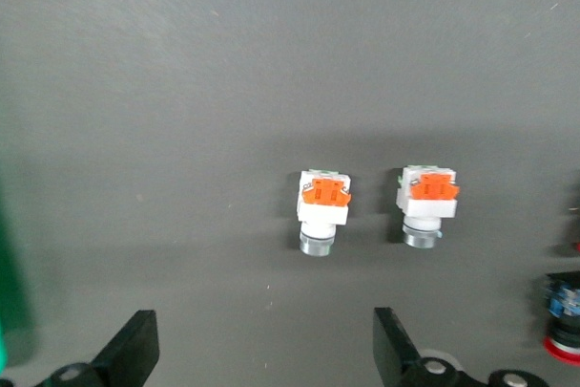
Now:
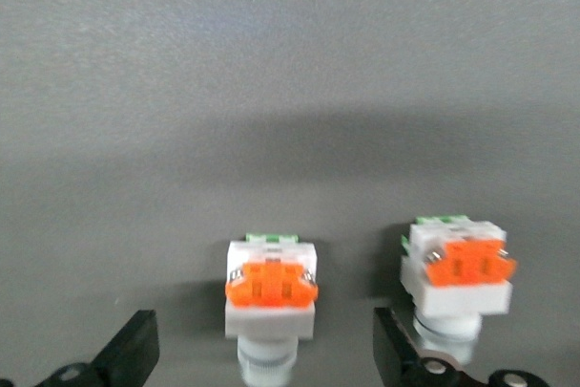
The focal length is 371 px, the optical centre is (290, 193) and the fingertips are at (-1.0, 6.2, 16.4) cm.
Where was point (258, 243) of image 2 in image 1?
[317, 172]
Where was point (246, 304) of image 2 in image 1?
[311, 202]
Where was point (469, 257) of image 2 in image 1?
[433, 183]
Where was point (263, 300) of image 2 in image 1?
[321, 200]
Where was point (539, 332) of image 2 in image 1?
[478, 241]
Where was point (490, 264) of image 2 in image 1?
[445, 188]
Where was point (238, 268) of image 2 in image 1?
[308, 183]
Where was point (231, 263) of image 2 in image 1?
[303, 181]
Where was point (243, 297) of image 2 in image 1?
[310, 198]
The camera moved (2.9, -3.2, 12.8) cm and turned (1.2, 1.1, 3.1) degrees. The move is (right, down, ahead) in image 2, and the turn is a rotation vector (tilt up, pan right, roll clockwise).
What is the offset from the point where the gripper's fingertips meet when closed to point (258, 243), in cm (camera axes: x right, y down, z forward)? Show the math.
Match in image 1: (317, 172)
Lens distortion: small
Corrected for the turn = (317, 172) rotated by (-1.2, -1.1, -3.1) degrees = (309, 179)
Disparity in y = 179 - 243 = -64 px
Pixels from centre = 179 - 193 = -14 px
Depth = (focal length × move down - pixels from centre × move ahead) / disparity = (371 × (-3.2) - (-14) × 12.8) / (-64) = (-1187.2 - (-179.2)) / (-64) = -1008 / (-64) = 15.8 cm
Right of the camera = (x - centre x) × depth / focal length = (258 - 290) × 15.8 / 371 = -1.4 cm
Down from the camera = (y - centre y) × depth / focal length = (243 - 193) × 15.8 / 371 = 2.1 cm
Offset = (right, down, depth) - fingertips = (-1.4, 2.1, 15.8) - (-1.0, 6.2, 16.4) = (-0.4, -4.1, -0.6) cm
Would closing now pinch that exact spot? no
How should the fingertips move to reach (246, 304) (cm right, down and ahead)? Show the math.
Match in image 1: (311, 202)
Lens distortion: small
Corrected for the turn = (311, 202) rotated by (-1.2, -1.1, -3.1) degrees = (305, 209)
Disparity in y = 209 - 304 = -95 px
Pixels from centre = 209 - 193 = 16 px
Depth = (focal length × move down - pixels from centre × move ahead) / disparity = (371 × (-3.2) - 16 × 12.8) / (-95) = (-1187.2 - 204.8) / (-95) = -1392 / (-95) = 14.7 cm
Right of the camera = (x - centre x) × depth / focal length = (246 - 290) × 14.7 / 371 = -1.7 cm
Down from the camera = (y - centre y) × depth / focal length = (304 - 193) × 14.7 / 371 = 4.4 cm
Offset = (right, down, depth) - fingertips = (-1.7, 4.4, 14.7) - (-1.0, 6.2, 16.4) = (-0.7, -1.8, -1.7) cm
Would closing now pinch that exact spot? no
